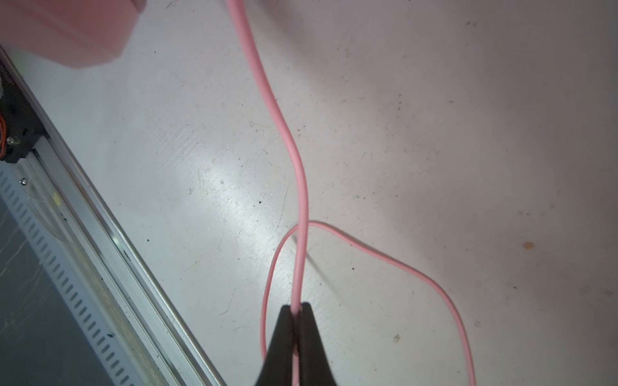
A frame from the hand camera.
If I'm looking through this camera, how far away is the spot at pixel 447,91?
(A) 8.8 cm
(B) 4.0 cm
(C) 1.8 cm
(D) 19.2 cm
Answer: D
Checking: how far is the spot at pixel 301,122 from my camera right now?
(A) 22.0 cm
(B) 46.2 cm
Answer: A
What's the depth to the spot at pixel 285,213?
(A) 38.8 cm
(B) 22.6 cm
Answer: B
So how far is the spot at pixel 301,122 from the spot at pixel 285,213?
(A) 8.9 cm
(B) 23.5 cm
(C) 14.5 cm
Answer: A
